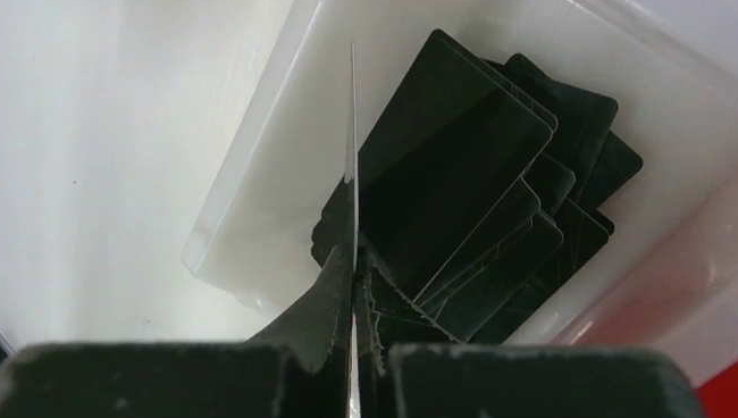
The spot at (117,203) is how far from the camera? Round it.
0.32 m.
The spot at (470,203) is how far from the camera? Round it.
0.16 m.
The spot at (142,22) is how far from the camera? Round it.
0.27 m.
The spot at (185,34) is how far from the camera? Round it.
0.25 m.
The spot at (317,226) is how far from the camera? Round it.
0.20 m.
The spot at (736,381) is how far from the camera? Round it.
0.09 m.
